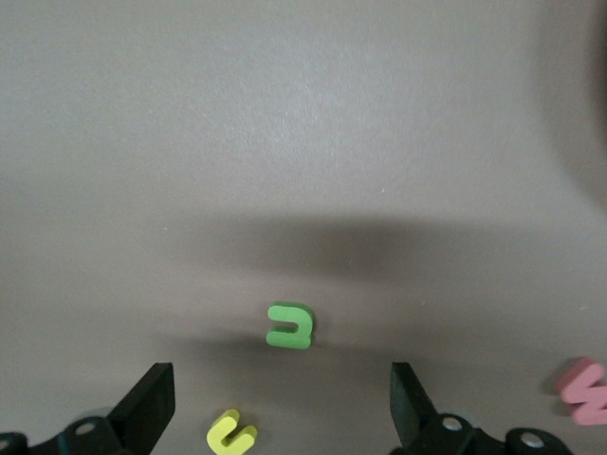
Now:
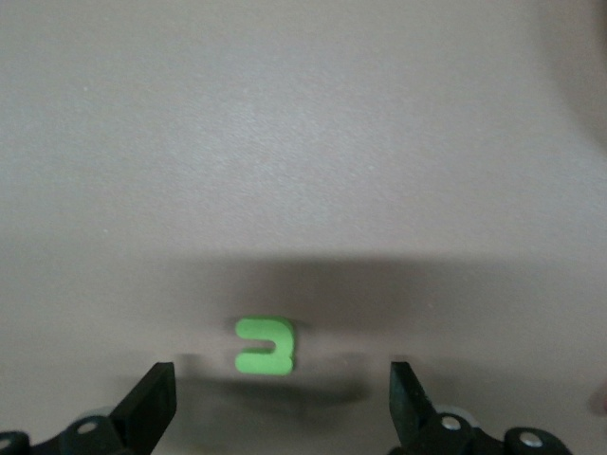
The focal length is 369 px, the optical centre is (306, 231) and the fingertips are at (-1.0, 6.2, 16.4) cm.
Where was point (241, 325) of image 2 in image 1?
[271, 310]
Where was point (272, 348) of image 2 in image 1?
[295, 328]
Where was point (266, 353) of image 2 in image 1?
[290, 332]
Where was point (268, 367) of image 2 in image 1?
[291, 342]
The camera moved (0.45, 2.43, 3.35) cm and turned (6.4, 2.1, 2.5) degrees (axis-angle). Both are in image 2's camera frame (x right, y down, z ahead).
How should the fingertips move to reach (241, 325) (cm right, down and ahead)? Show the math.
In image 1: (271, 310)
Lens distortion: small
Corrected for the turn = (271, 310) rotated by (-6.4, -2.1, -2.5) degrees = (261, 357)
Parallax in y = 357 - 325 = 32 px
Pixels from centre = 357 - 231 = 126 px
Depth = (focal length * move down - pixels from centre * move ahead) / parallax = (369 * 2.43 - 126 * 3.35) / 32 = (896.67 - 422.1) / 32 = 474.57 / 32 = 14.8 cm
Right of the camera = (x - centre x) * depth / focal length = (241 - 306) * 14.8 / 369 = -2.6 cm
Down from the camera = (y - centre y) * depth / focal length = (325 - 231) * 14.8 / 369 = 3.8 cm
From the fingertips = (right, down, depth) - fingertips = (-2.6, 3.8, 14.8) - (-1.0, 6.2, 16.4) = (-1.6, -2.4, -1.6) cm
Between the fingers? no
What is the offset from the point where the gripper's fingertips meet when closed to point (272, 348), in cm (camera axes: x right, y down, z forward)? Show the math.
In image 1: (295, 328)
Lens distortion: small
Corrected for the turn = (295, 328) rotated by (-6.4, -2.1, -2.5) degrees = (286, 374)
Parallax in y = 374 - 348 = 26 px
Pixels from centre = 374 - 231 = 143 px
Depth = (focal length * move down - pixels from centre * move ahead) / parallax = (369 * 2.43 - 143 * 3.35) / 26 = (896.67 - 479.05) / 26 = 417.62 / 26 = 16.1 cm
Right of the camera = (x - centre x) * depth / focal length = (272 - 306) * 16.1 / 369 = -1.5 cm
Down from the camera = (y - centre y) * depth / focal length = (348 - 231) * 16.1 / 369 = 5.1 cm
From the fingertips = (right, down, depth) - fingertips = (-1.5, 5.1, 16.1) - (-1.0, 6.2, 16.4) = (-0.5, -1.1, -0.3) cm
Between the fingers? maybe
